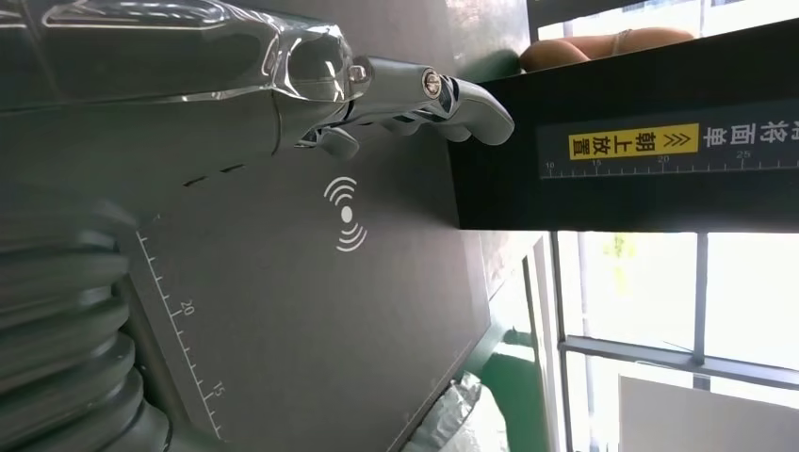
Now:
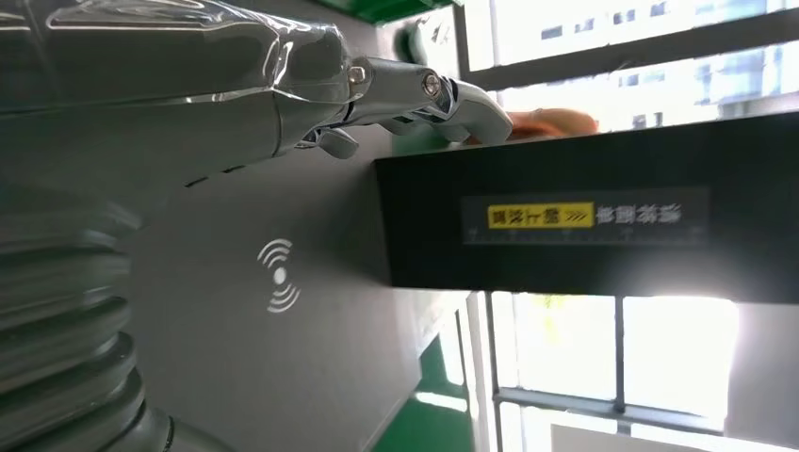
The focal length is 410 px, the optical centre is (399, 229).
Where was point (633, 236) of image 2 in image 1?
[751, 161]
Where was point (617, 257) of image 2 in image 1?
[729, 186]
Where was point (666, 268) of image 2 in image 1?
[796, 197]
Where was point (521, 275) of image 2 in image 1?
[607, 212]
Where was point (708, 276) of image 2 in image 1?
out of view
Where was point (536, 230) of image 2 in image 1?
[627, 159]
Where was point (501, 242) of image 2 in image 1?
[583, 175]
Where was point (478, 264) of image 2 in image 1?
[555, 201]
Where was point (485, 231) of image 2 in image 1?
[565, 163]
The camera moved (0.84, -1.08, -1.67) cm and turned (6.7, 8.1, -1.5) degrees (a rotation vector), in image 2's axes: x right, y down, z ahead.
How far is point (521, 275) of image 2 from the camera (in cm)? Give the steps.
Same point in image 1: (607, 212)
Lens distortion: small
Without the rotation = (607, 212) rotated by (-6.7, -8.1, 1.5) degrees = (539, 264)
Parallax in x = 539 - 521 = 18 px
Pixels from centre = 539 - 399 = 140 px
Depth = (focal length * move right - pixels from centre * move ahead) / parallax = (410 * 0.84 - 140 * (-1.67)) / 18 = (344.4 - (-233.8)) / 18 = 578.2 / 18 = 32.1 cm
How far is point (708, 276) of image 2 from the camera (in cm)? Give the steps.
Same point in image 1: out of view, so can't triangulate
Estimated depth ~ 25.8 cm
